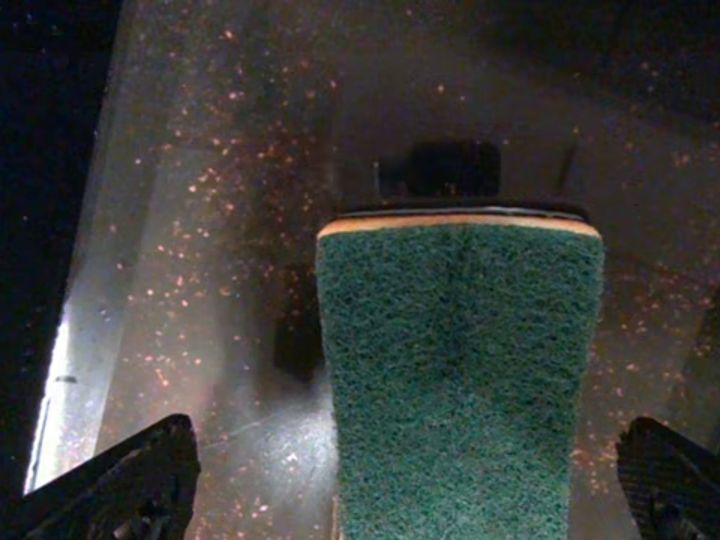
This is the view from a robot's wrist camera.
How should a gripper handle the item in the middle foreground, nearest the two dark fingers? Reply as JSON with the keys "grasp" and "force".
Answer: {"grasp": "close the fingers on its left and right sides", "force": "gentle, since it looks soft and can be squashed"}
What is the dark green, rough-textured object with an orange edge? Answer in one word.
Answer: Sponge
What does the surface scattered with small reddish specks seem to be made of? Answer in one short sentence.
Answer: It seems to be made of shiny metal.
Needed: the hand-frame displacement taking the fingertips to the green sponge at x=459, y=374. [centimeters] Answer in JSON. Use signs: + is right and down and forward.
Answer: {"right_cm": 1.1, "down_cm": -1.3, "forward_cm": 0.5}
